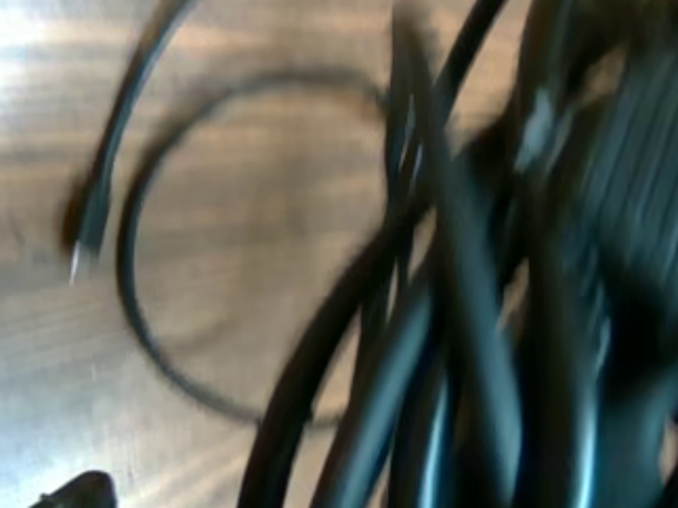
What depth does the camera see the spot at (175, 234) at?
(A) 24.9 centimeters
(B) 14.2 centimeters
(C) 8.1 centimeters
(A) 24.9 centimeters
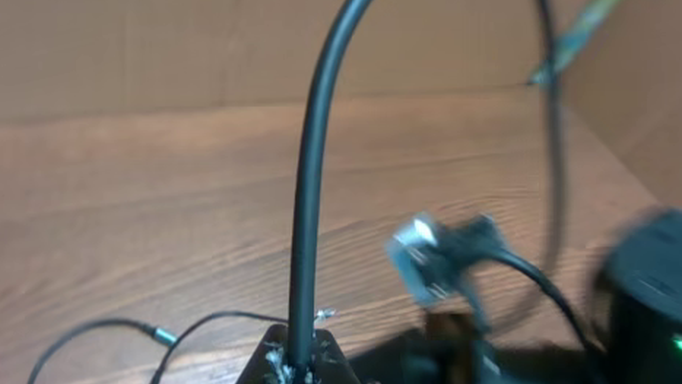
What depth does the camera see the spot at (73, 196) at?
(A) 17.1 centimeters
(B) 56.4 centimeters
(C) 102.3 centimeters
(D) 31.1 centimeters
(B) 56.4 centimeters
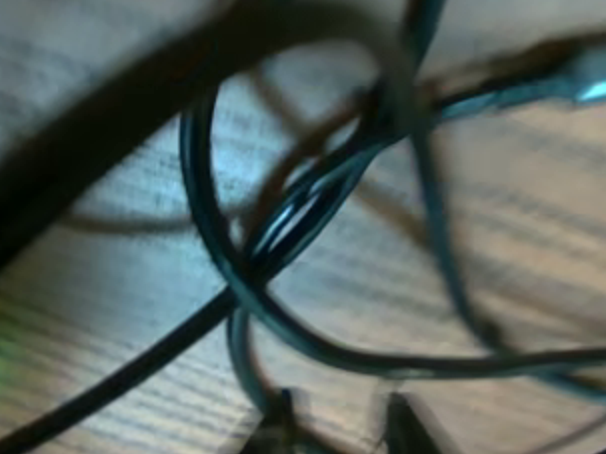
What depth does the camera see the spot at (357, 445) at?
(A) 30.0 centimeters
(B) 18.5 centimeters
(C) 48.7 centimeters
(B) 18.5 centimeters
